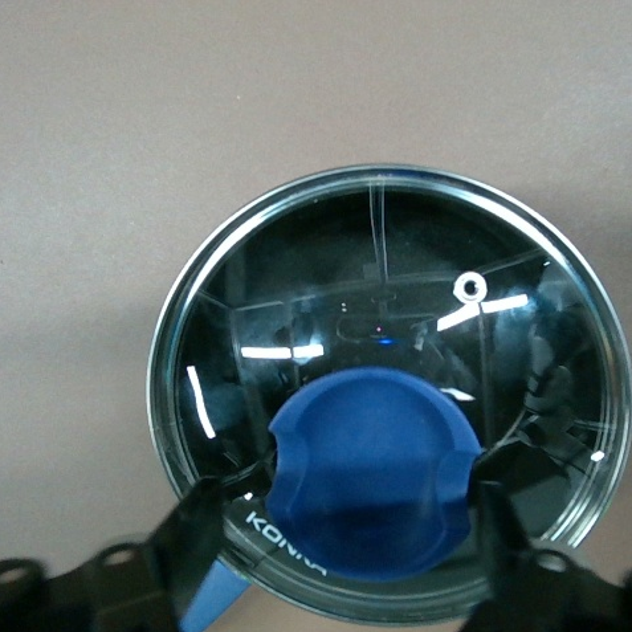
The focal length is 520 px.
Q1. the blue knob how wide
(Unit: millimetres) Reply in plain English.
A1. Side to side, the width of the blue knob is about 51 mm.

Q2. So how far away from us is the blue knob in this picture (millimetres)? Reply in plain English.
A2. The blue knob sits 139 mm from the camera.

